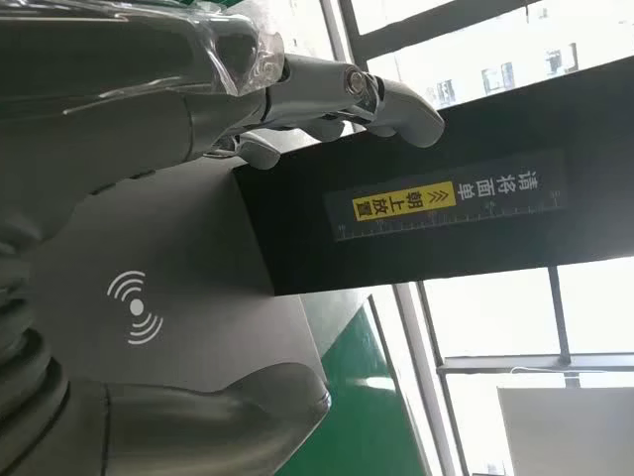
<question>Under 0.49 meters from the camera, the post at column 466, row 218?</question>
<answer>yep</answer>
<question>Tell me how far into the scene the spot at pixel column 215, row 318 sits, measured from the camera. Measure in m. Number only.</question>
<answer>0.405</answer>
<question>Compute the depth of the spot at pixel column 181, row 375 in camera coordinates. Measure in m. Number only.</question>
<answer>0.355</answer>
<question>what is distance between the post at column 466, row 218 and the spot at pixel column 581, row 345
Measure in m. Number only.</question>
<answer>1.604</answer>
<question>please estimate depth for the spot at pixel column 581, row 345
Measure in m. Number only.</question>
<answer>1.614</answer>
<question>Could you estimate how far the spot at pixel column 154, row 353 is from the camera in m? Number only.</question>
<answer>0.336</answer>
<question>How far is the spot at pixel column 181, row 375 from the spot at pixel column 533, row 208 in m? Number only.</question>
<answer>0.318</answer>
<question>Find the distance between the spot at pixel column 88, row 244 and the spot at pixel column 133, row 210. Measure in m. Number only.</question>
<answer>0.051</answer>
